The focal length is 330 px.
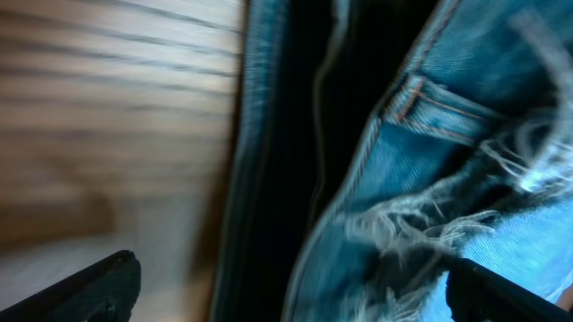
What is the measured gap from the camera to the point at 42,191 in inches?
3.54

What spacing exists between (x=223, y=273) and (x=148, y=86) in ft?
0.25

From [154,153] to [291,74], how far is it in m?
0.05

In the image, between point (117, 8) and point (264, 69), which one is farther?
point (264, 69)

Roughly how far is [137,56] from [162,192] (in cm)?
4.3

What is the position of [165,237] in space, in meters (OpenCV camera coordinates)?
(-0.041, 0.026, 0.113)

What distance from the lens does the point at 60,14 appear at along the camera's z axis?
0.257ft

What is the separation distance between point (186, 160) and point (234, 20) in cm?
4.7

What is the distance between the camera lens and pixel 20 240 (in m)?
0.09

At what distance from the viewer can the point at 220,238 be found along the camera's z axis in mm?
125

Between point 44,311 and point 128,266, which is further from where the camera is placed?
point 128,266

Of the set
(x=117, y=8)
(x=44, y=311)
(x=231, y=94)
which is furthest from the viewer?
(x=231, y=94)

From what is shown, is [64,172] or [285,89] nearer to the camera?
[64,172]

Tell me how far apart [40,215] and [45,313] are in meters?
0.04

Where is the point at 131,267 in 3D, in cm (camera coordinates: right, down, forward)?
(-4.4, 3.0, 9.3)

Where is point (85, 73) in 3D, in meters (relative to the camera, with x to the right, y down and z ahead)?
(-0.052, -0.023, 0.085)

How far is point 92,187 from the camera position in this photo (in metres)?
0.10

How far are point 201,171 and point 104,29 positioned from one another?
50mm

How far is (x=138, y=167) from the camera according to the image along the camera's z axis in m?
0.10

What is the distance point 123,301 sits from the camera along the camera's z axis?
3.53 inches

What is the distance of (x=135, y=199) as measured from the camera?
10.3 cm

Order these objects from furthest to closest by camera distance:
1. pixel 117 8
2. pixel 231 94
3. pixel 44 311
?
pixel 231 94 → pixel 117 8 → pixel 44 311

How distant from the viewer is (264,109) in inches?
4.50
